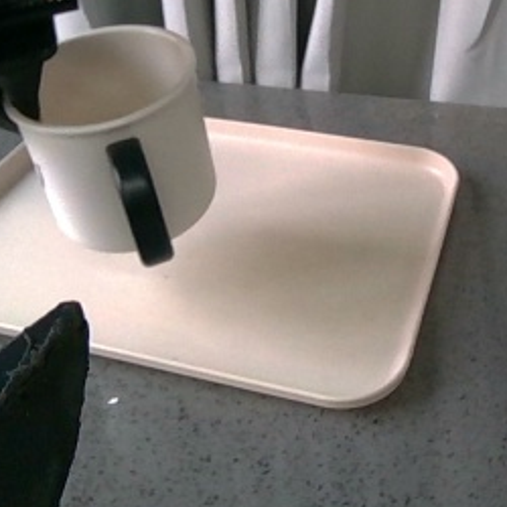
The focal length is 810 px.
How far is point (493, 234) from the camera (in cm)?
50.3
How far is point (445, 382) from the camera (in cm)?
40.3
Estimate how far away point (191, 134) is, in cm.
39.8
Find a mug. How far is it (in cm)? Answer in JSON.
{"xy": [116, 145], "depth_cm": 35.7}
